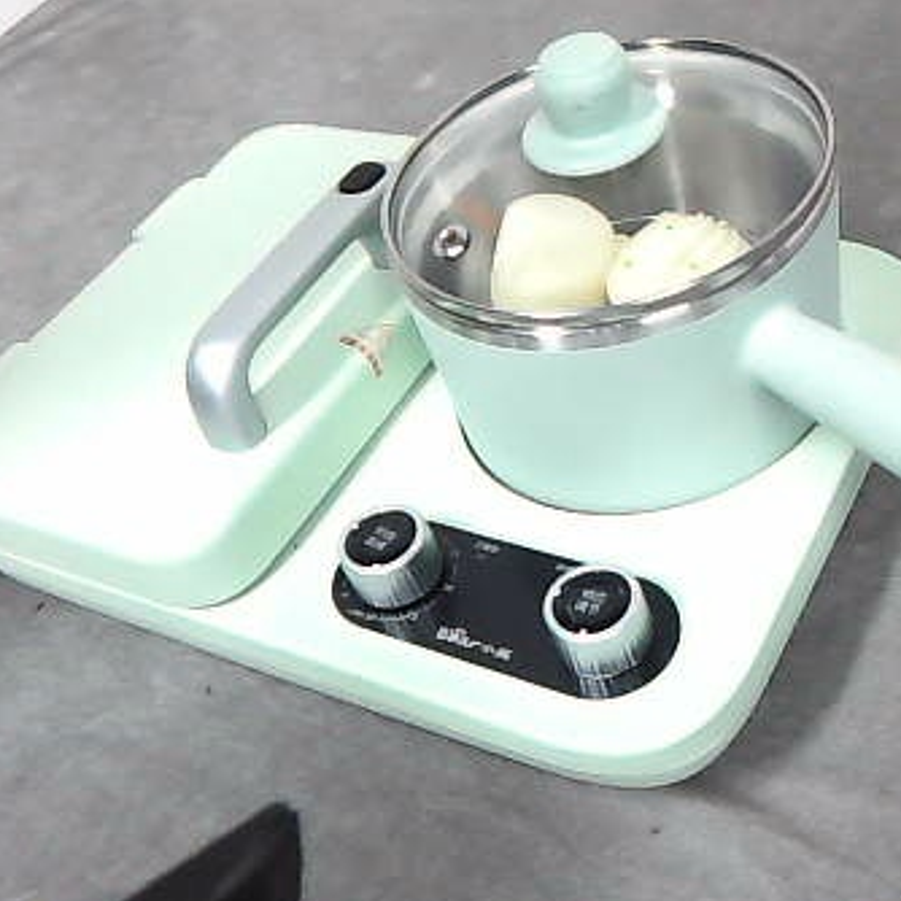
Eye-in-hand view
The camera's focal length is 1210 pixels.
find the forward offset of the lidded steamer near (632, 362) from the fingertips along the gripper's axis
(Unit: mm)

270 mm

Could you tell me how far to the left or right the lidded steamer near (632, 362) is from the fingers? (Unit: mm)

right: 10 mm

